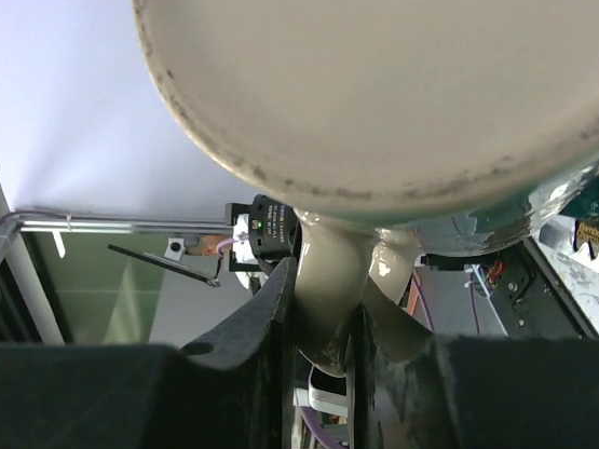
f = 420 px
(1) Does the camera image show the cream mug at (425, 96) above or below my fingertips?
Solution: Above
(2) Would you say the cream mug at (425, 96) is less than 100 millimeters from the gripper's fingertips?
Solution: Yes
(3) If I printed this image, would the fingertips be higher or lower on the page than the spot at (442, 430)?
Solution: Higher
